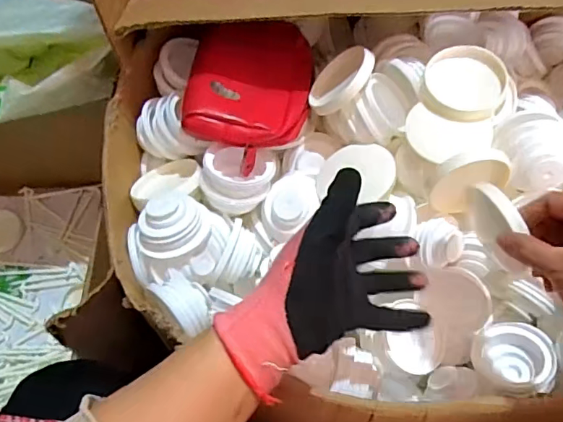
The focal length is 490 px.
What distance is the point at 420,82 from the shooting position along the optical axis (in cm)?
49.3

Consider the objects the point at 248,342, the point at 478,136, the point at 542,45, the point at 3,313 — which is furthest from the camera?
the point at 3,313

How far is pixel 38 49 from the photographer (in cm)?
105.6

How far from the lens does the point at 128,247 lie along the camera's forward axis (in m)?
0.48

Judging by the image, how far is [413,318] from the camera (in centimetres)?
39.1

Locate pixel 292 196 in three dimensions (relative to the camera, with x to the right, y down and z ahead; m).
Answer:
(0.011, -0.014, 0.502)

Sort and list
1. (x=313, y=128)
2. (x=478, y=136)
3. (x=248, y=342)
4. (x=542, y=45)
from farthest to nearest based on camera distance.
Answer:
(x=542, y=45) → (x=313, y=128) → (x=478, y=136) → (x=248, y=342)

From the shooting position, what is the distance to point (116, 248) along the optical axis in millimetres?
454

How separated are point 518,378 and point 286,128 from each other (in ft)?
1.14

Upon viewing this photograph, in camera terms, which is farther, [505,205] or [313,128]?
[313,128]

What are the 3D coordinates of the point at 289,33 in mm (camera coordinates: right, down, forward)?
(10, -214, 590)

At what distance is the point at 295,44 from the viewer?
1.913 ft

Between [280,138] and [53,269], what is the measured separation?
0.55 meters

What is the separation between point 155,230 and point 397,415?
26.6 centimetres

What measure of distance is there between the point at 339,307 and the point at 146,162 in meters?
0.33

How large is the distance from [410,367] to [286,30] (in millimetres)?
406

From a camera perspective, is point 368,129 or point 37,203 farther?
point 37,203

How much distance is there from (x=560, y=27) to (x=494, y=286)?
360 millimetres

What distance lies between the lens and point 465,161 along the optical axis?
1.446 feet

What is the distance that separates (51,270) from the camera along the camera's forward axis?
85.1 centimetres

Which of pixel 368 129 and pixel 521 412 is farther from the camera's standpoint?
pixel 368 129

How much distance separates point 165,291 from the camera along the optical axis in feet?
1.48

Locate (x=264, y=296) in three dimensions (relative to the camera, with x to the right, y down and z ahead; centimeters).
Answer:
(-1.1, 5.6, 31.9)
